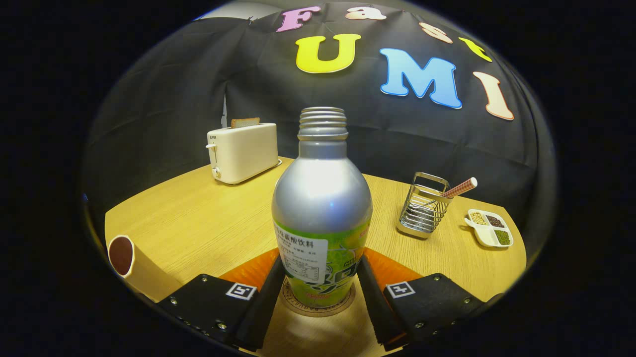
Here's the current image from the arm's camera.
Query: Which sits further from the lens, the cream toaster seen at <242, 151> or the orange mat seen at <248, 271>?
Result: The cream toaster
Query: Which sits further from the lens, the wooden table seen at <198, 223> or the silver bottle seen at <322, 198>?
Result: The wooden table
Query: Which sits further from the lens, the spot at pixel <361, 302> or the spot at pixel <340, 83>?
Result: The spot at pixel <340, 83>
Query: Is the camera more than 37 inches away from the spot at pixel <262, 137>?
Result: No
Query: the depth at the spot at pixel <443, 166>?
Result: 17.3 inches
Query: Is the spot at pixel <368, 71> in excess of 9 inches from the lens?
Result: Yes
